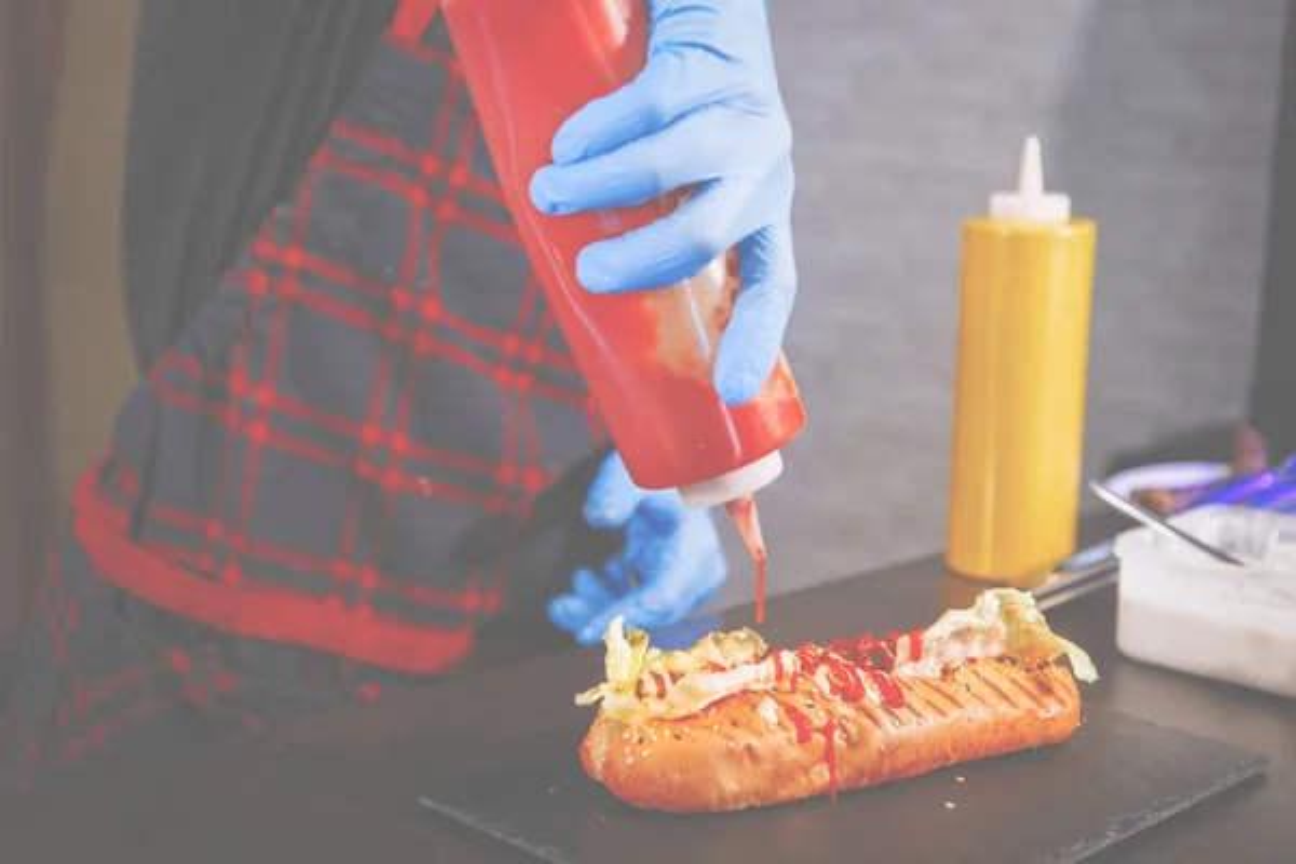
1. Report the depth value at the yellow mustard squeeze bottle at (1020, 381). Use centimetres.
122.9
2. Can you estimate how wide the yellow mustard squeeze bottle at (1020, 381) actually is? Use centimetres.
6.7
3. How broad is the hot dog bun at (828, 709)? Use centimetres.
5.7
4. how far apart the white bottle cap at (733, 482) and the yellow mustard squeeze bottle at (1020, 381)
Use centimetres.
33.0
5. I want to know how far the hot dog bun at (828, 709) is from the camera. Use centimetres.
96.5
6. What is the maximum extent of the hot dog bun at (828, 709)? Use centimetres.
20.7
7. Determine the length of the yellow mustard squeeze bottle at (1020, 381). Use centimetres.
22.8
